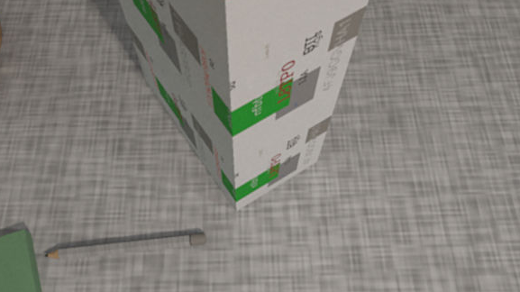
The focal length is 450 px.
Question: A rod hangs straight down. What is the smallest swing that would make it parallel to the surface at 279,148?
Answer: 0°

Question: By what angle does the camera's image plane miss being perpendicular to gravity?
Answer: 29°

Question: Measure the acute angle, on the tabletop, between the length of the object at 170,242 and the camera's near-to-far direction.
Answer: 80°

